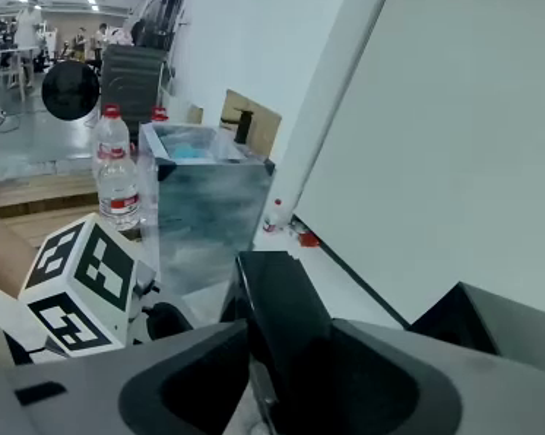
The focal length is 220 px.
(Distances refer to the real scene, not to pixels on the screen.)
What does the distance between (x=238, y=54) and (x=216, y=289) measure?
148.3cm

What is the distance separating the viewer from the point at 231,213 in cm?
105.5

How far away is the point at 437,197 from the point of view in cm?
70.1

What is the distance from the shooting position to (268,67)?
1011 millimetres

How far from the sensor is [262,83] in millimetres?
1059

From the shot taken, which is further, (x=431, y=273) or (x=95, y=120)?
(x=95, y=120)

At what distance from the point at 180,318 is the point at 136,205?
1315mm

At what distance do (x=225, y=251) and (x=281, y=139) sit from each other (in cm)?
67.0

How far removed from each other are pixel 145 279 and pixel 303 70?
985mm

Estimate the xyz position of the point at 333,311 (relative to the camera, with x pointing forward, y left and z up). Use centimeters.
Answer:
(97.5, -28.7, -44.9)

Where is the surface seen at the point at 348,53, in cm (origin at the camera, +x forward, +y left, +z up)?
(80.5, -32.2, 72.6)

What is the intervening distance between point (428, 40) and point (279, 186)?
36.55 inches

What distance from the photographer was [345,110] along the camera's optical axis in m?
0.944

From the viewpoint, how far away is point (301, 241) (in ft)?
4.229

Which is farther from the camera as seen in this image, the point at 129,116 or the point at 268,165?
the point at 129,116

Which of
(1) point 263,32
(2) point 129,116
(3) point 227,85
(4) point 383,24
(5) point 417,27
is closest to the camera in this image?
(5) point 417,27

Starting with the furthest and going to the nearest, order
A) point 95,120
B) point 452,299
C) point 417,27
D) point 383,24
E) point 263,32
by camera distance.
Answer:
point 95,120
point 263,32
point 383,24
point 417,27
point 452,299

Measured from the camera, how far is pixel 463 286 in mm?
185

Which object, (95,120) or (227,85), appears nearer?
(227,85)

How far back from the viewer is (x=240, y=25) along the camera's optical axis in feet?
3.806

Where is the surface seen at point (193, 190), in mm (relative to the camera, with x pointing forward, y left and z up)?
(841, 308, 105)

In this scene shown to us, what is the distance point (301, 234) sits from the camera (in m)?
1.316

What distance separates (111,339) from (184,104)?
2090 mm
